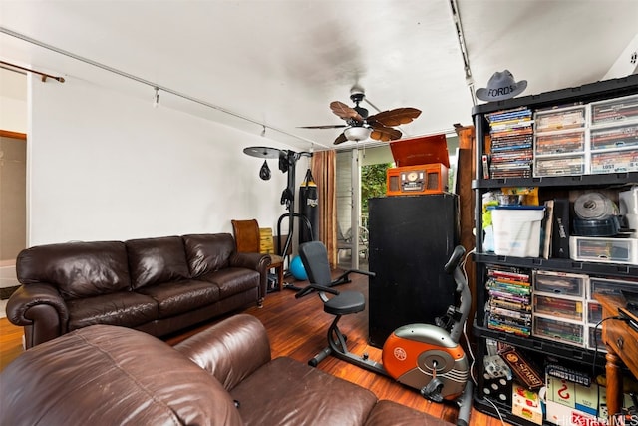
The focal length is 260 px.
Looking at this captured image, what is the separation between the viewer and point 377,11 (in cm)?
175

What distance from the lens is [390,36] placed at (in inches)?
78.3

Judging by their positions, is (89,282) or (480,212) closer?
(480,212)

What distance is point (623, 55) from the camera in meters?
2.15

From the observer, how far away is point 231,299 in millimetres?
3055

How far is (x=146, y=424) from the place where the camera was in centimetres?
44

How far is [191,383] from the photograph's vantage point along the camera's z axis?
1.85 feet

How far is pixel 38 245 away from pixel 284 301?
2698 mm

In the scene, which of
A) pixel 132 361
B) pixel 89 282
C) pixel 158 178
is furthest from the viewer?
pixel 158 178

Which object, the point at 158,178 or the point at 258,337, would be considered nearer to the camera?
the point at 258,337

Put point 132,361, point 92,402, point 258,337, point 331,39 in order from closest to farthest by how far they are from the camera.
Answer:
point 92,402 → point 132,361 → point 258,337 → point 331,39

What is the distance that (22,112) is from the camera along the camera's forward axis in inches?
136

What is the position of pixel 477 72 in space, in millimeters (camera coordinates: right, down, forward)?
(1548, -1377, 2500)

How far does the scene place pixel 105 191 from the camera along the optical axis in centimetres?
298

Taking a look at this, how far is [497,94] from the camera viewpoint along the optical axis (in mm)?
1567

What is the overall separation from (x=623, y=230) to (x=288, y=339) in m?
2.51

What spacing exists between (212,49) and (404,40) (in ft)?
5.25

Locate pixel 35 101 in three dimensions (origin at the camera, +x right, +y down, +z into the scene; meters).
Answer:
(-2.83, -1.11, 2.55)

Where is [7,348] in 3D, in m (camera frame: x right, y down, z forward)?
(-2.74, 1.19, 2.25)

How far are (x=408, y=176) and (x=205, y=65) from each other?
2.17 meters

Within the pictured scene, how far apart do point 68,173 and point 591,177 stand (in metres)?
4.32

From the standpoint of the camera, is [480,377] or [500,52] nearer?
[480,377]

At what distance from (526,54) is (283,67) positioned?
216cm
